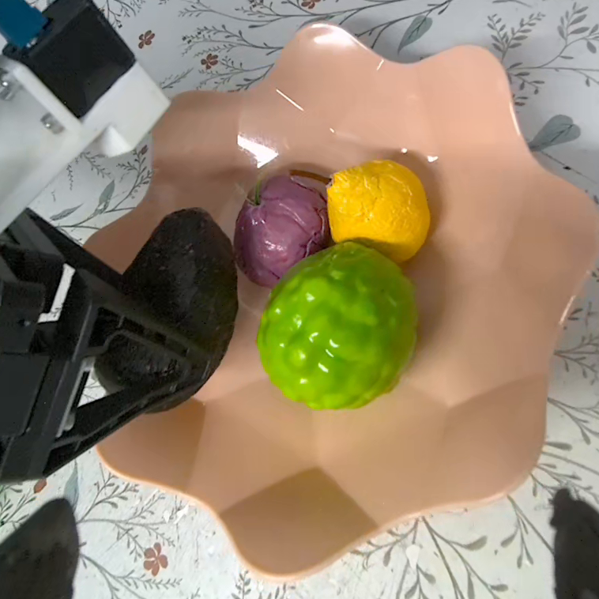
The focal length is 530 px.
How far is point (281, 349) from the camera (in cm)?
23.0
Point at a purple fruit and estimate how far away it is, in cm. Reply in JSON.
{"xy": [284, 213], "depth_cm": 27.2}
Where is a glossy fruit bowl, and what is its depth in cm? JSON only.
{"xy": [306, 480], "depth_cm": 24.1}
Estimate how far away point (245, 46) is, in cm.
41.0
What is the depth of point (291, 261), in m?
0.27
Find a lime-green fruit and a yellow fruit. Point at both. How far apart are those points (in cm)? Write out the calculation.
Lime-green fruit: at (337, 332), depth ≈ 21.6 cm
Yellow fruit: at (379, 207), depth ≈ 25.7 cm
Gap in the image plane ≈ 5.3 cm
Depth gap = 25.7 - 21.6 = 4.1 cm
Total distance = sqrt(gap in the image plane^2 + depth gap^2) = sqrt(5.3^2 + 4.1^2) = 6.7 cm
